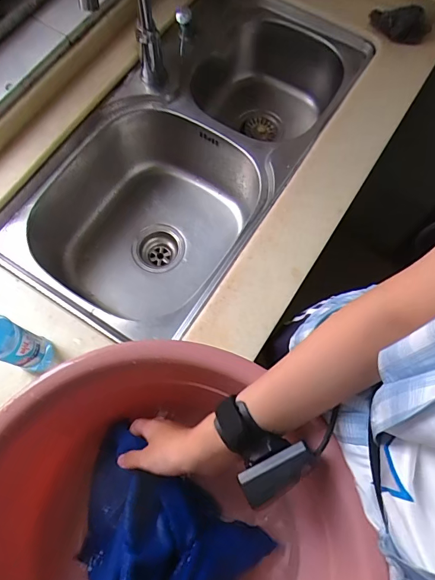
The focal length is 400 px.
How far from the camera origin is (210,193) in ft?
3.024

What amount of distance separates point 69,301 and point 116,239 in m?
0.312

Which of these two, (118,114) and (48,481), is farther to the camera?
(118,114)

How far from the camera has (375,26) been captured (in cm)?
79.7

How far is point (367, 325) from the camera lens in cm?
31.8

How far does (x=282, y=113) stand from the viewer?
3.513 ft

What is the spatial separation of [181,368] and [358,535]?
22.6cm

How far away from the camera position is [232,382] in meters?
0.413

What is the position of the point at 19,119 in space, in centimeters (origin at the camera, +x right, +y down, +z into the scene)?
(-34.4, -29.8, 69.1)

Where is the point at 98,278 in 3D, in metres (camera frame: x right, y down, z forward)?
(-0.255, -0.025, 0.848)

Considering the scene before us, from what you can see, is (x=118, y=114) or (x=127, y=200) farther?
(x=127, y=200)

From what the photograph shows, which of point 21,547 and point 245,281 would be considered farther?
point 245,281

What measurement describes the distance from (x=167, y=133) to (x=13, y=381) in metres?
0.571

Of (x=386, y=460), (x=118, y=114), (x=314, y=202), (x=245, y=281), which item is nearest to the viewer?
(x=386, y=460)

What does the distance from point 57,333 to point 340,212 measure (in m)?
0.487

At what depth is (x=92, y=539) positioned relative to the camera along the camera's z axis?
0.473 meters

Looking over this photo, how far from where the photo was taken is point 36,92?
688 mm

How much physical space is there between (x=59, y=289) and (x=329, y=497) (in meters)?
0.489

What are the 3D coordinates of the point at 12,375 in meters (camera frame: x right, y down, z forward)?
(-0.291, 0.121, 0.559)

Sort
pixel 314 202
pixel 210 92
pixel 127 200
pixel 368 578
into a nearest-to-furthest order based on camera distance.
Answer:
pixel 368 578 < pixel 314 202 < pixel 127 200 < pixel 210 92

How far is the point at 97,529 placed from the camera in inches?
18.66

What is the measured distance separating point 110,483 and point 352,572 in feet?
0.921

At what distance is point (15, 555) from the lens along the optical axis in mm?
424
